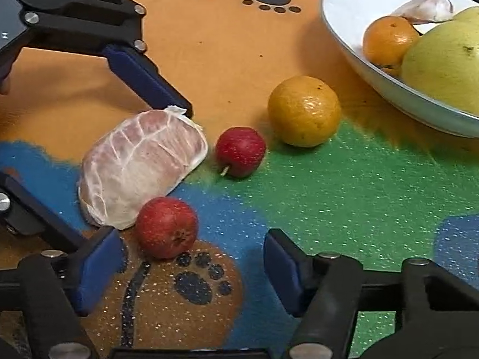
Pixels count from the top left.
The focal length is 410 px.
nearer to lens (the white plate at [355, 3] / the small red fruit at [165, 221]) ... The small red fruit.
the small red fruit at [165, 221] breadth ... 1.0in.
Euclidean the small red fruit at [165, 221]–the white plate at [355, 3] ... 9.6in.
